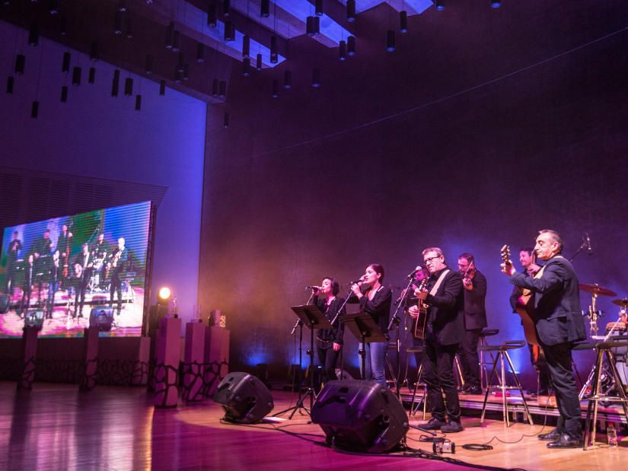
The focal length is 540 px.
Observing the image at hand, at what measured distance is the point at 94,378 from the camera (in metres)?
9.20

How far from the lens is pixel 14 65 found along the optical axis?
442 inches

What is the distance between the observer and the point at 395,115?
8.72 meters

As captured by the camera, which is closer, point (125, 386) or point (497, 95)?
point (497, 95)

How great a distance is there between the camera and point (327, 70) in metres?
9.93

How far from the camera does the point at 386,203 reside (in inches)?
339

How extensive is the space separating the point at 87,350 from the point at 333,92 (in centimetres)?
616

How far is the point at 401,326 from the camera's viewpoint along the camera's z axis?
26.1 ft

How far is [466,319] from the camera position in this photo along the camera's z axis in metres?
6.70

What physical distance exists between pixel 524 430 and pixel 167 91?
10.3 meters

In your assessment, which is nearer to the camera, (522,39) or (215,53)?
(522,39)

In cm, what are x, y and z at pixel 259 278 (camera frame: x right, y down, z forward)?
(-105, 82, 1046)

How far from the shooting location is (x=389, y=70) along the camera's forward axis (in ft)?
29.2

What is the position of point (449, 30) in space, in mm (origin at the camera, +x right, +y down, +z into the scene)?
(2038, -3077, 8109)

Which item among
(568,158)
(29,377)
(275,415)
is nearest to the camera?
(275,415)

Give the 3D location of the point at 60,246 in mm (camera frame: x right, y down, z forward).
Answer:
(-4987, 225, 10882)

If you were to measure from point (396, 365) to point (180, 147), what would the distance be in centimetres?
708

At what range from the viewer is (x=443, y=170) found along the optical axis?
7941 millimetres

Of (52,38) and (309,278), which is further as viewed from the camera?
(52,38)

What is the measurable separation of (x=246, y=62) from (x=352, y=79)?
2048 mm

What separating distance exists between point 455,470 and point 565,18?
19.8 ft

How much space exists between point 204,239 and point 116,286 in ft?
8.01

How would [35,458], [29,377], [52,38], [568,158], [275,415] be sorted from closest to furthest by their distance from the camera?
[35,458]
[275,415]
[568,158]
[29,377]
[52,38]
